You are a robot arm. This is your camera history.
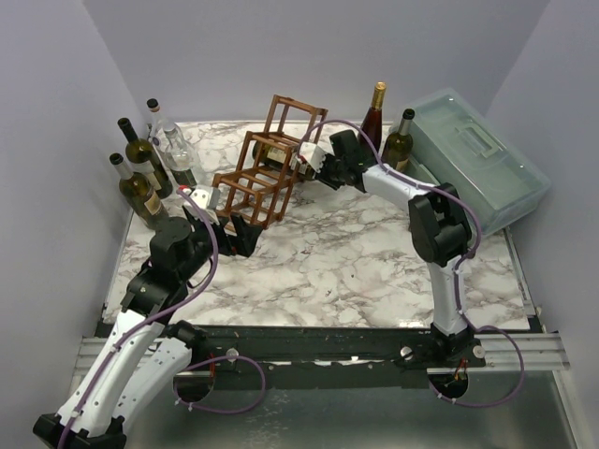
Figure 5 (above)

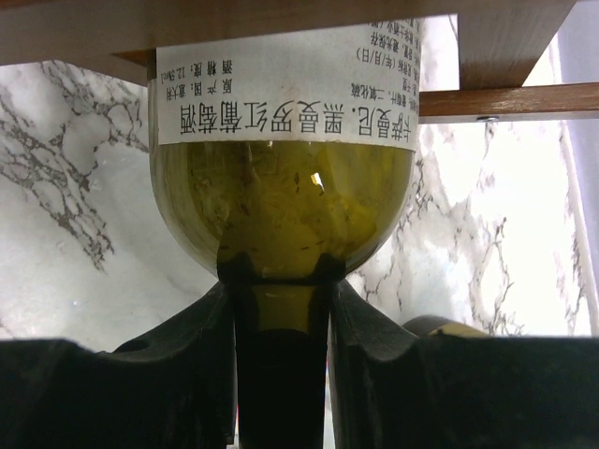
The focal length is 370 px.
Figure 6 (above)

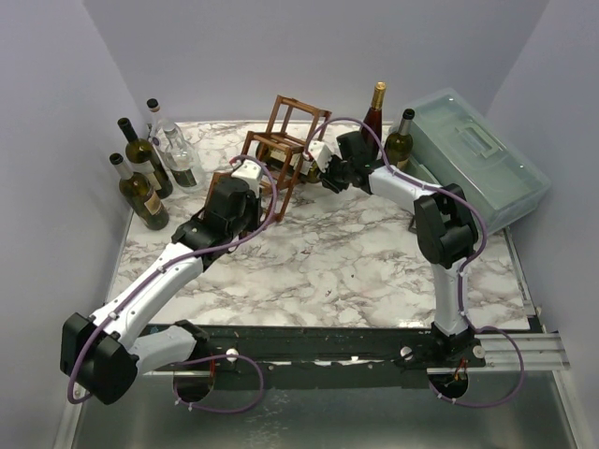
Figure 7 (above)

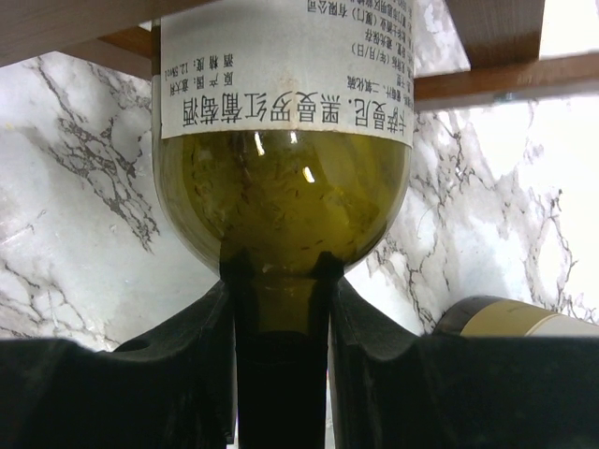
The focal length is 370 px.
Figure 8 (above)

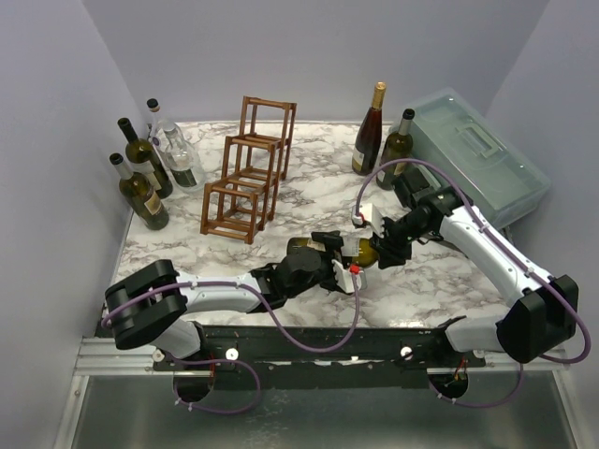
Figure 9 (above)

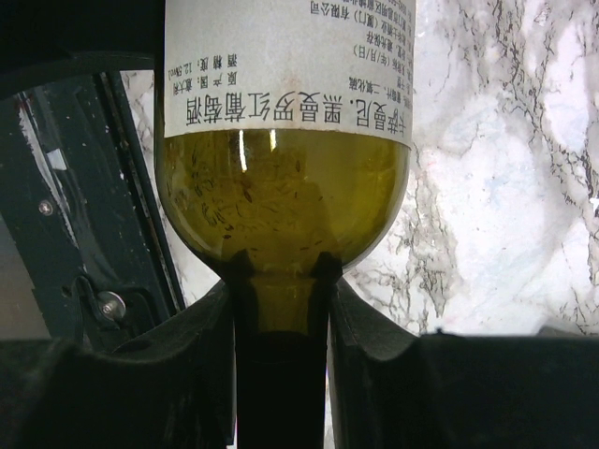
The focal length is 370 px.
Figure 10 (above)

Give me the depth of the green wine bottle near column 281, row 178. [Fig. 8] 81 millimeters
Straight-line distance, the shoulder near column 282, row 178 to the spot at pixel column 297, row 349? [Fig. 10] 51 millimeters
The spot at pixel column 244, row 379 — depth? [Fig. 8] 112 millimeters
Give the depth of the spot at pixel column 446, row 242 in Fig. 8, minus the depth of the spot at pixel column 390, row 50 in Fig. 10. 142 millimeters
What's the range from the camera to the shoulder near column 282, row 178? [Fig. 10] 80 millimeters
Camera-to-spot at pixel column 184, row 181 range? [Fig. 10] 87 millimeters
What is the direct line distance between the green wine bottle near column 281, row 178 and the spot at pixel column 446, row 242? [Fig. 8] 174 millimeters
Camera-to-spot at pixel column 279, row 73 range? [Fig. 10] 74 millimeters
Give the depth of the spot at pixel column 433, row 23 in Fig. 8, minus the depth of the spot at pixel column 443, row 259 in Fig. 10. -56 millimeters
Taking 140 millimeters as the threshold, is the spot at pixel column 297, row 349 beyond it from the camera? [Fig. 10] no
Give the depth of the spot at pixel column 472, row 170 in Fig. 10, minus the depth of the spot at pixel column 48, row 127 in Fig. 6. 97 millimeters
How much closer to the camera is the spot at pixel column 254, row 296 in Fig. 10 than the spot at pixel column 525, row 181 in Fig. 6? 173 millimeters
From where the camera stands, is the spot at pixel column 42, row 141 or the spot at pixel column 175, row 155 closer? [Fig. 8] the spot at pixel column 175, row 155
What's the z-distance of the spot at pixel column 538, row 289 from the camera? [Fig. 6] 299 millimeters
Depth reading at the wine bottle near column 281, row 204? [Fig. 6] 87 millimeters
